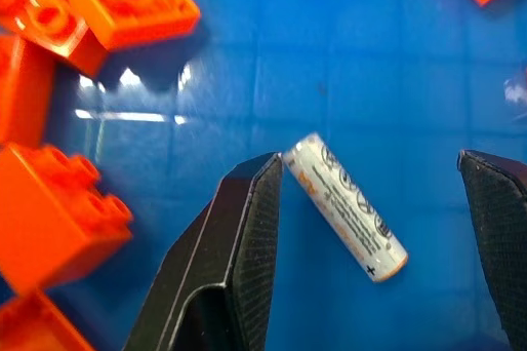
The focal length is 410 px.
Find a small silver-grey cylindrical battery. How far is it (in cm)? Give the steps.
Position in the image: (346, 207)
Edges: (296, 143), (395, 274)
Apparent size = √((395 - 296)² + (274 - 143)²) = 164 px
True size ≈ 4.8 cm
Distance = focal length · true size / apparent size = 410 · 4.8 / 164 = 12.0 cm
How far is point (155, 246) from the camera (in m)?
0.118
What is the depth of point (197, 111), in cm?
12.9
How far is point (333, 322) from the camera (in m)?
0.120
